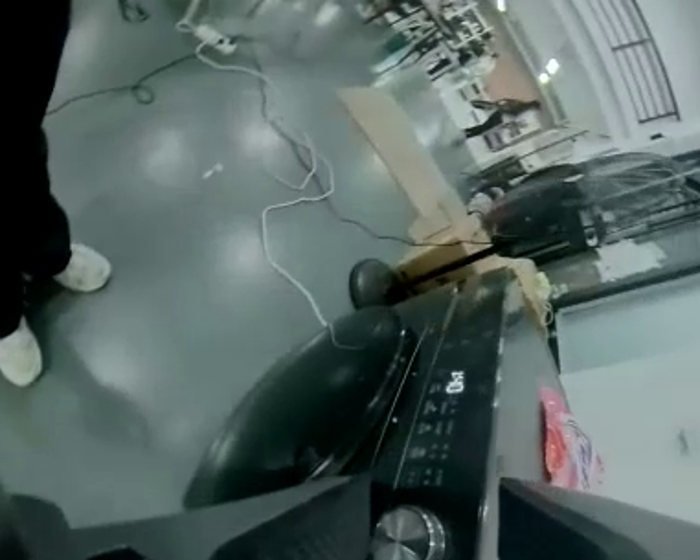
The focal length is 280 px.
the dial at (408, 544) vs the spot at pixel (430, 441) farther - The spot at pixel (430, 441)
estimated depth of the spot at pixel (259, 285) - 41.4 inches
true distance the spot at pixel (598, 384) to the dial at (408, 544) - 43.0 inches
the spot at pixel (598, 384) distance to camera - 28.7 inches
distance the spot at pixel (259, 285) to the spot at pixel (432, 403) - 34.9 inches
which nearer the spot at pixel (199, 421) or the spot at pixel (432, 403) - The spot at pixel (432, 403)
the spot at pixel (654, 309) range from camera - 40.6 inches
